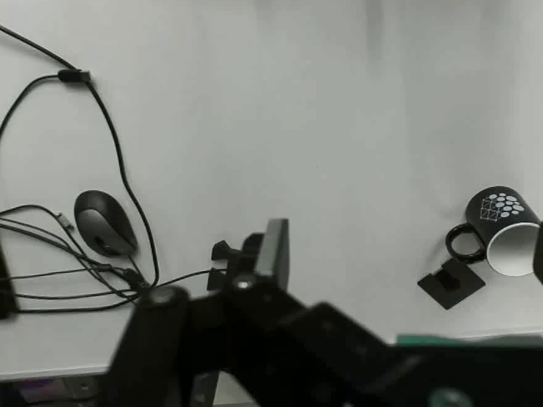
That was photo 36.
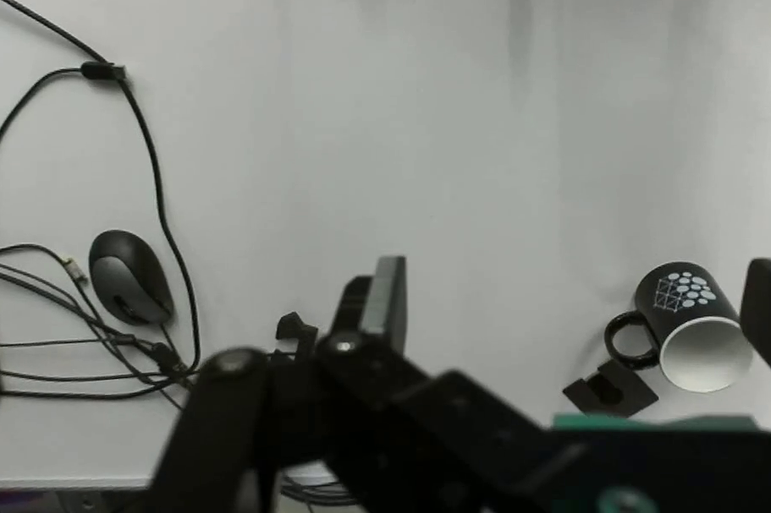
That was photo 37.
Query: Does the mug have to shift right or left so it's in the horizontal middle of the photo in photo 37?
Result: Left.
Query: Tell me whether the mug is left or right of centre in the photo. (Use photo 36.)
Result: Right.
